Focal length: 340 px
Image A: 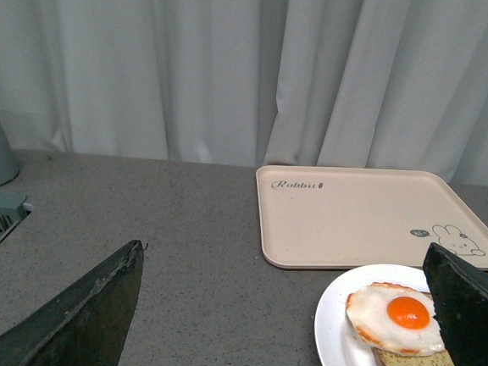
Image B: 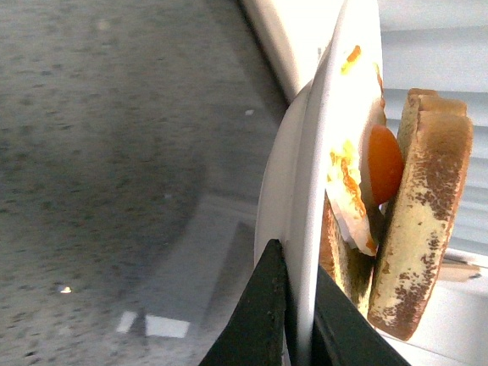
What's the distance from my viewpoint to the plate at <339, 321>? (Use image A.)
Roughly 37.2 cm.
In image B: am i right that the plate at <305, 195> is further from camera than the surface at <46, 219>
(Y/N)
N
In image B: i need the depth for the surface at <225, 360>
Depth: 5.9 cm.
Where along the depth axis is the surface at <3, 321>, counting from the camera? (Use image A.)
Its depth is about 37.5 cm.
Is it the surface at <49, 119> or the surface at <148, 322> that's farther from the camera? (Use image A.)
The surface at <49, 119> is more distant.
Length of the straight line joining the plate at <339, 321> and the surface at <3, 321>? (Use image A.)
37.6 cm or so.
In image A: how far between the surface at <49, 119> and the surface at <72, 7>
Around 23.8 cm.
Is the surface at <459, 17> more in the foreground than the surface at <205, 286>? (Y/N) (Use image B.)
N
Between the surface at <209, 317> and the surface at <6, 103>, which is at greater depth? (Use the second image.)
The surface at <209, 317>, by depth.
